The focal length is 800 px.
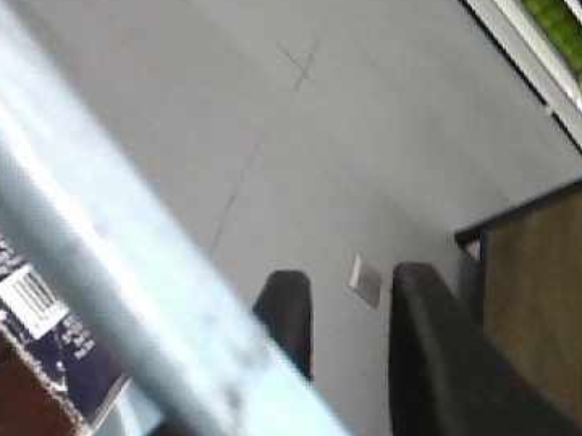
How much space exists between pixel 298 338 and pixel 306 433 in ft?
0.034

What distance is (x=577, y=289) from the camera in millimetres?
2080

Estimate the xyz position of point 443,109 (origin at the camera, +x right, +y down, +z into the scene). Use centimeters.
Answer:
(58.4, -41.6, 300.9)

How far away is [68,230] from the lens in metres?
0.070

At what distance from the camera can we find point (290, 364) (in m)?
0.091

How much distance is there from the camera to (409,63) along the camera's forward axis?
295.2cm

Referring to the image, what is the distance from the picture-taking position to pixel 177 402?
0.086 metres

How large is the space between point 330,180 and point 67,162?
215.3 cm

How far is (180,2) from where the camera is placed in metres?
2.040

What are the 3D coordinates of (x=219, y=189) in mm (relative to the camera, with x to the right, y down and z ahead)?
(-166, -66, 1860)

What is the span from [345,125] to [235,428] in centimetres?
235.2

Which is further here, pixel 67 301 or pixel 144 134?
pixel 144 134

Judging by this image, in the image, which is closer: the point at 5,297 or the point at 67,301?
the point at 67,301

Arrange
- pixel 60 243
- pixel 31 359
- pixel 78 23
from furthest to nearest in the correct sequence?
pixel 78 23 > pixel 31 359 > pixel 60 243

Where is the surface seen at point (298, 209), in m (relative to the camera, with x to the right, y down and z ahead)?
(0.018, -0.023, 2.049)

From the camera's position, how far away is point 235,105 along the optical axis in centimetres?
203.3

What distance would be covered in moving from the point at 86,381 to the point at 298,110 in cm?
206.6

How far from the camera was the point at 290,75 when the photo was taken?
2289mm

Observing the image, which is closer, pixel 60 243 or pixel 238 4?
pixel 60 243

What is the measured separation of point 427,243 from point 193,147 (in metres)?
0.930

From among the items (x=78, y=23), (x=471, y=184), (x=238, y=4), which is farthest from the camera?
(x=471, y=184)

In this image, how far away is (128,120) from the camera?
1.730 metres

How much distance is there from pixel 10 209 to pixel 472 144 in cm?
310.4
